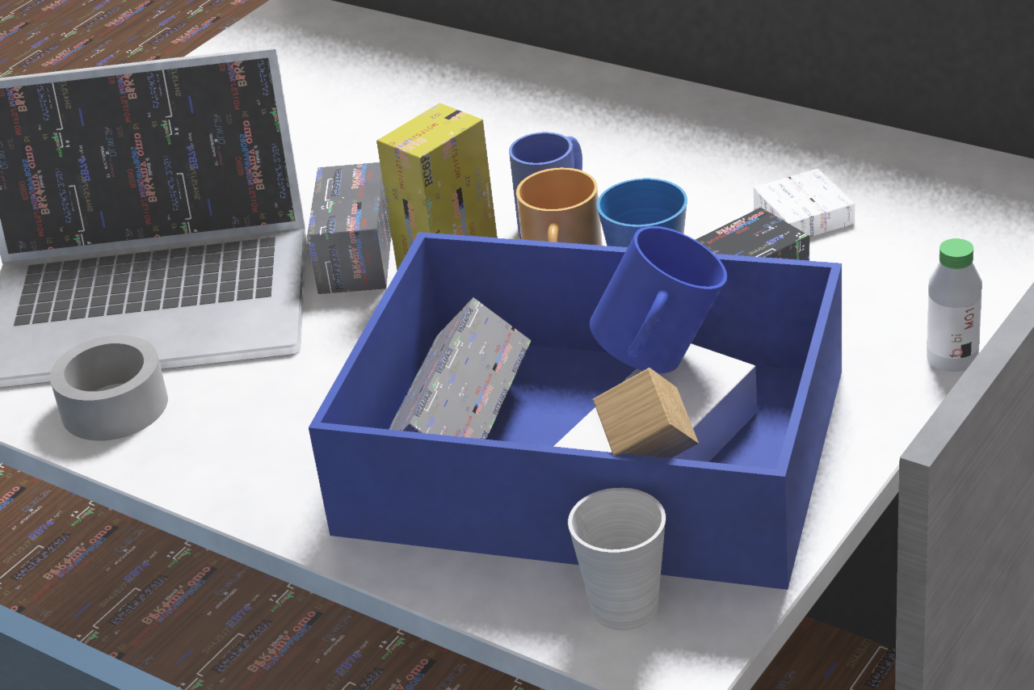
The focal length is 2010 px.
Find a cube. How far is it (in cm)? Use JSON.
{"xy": [645, 417], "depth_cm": 160.3}
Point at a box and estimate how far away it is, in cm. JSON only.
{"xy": [464, 376], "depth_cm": 178.2}
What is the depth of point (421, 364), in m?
1.921
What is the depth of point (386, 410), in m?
1.837
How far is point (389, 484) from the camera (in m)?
1.690
